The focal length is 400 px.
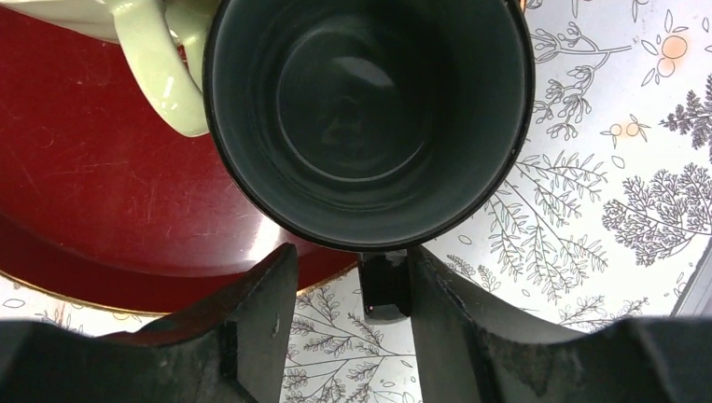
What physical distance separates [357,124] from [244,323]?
0.084m

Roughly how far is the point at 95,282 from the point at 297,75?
0.141 meters

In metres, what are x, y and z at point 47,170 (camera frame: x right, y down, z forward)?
(-0.149, -0.015, 0.191)

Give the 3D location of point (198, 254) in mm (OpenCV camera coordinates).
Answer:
(-79, 27, 202)

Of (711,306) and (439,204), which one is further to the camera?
(711,306)

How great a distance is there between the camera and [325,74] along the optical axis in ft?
0.457

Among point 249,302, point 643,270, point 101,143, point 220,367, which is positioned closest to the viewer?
point 220,367

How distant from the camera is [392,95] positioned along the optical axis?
14.1 cm

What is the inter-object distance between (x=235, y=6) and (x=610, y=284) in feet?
0.761

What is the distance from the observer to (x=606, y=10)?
7.70 inches

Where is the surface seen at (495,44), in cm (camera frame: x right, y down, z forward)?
(3.8, -4.3, 11.0)

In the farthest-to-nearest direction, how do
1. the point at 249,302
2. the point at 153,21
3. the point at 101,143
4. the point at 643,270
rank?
the point at 643,270, the point at 101,143, the point at 153,21, the point at 249,302

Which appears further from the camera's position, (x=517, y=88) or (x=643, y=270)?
(x=643, y=270)

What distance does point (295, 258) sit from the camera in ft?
0.465

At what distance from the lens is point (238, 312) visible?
8.2cm

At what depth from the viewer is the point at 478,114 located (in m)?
0.122

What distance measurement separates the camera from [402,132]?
0.471 ft

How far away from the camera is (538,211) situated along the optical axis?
21.3cm

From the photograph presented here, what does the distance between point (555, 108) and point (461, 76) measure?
0.104 m

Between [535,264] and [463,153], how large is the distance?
123mm

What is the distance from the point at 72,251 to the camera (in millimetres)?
196

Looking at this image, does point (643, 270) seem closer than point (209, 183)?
No

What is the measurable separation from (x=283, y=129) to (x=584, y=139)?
0.158m
